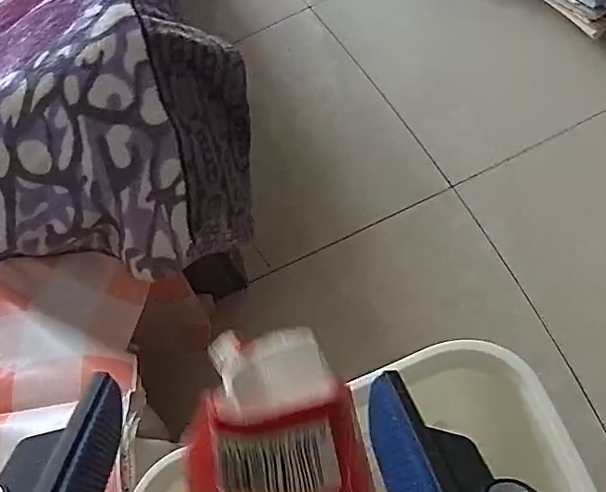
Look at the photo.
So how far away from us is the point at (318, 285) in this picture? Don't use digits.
sixty-seven centimetres
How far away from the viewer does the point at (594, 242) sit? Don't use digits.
fifty-eight centimetres
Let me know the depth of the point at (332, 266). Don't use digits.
sixty-eight centimetres
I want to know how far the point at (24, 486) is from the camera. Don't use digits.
eight centimetres
